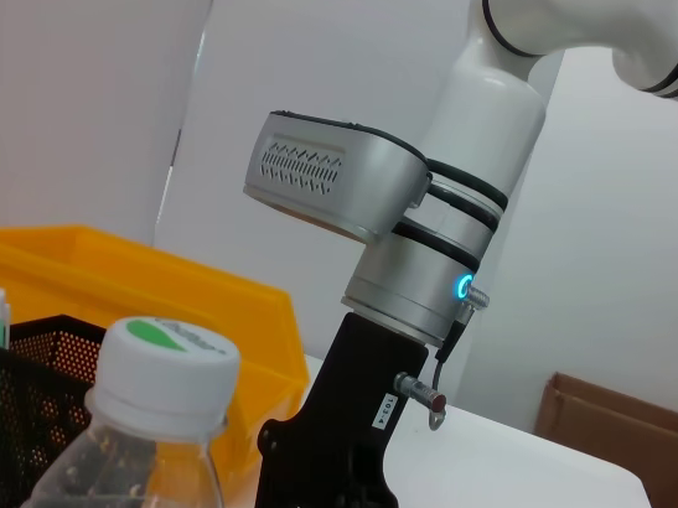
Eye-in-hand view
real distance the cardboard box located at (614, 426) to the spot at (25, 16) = 2133 mm.
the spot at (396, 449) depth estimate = 642 mm.
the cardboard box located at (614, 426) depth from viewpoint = 2292 mm.
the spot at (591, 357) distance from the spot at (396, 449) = 2120 mm.
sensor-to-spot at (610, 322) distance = 2565 mm.
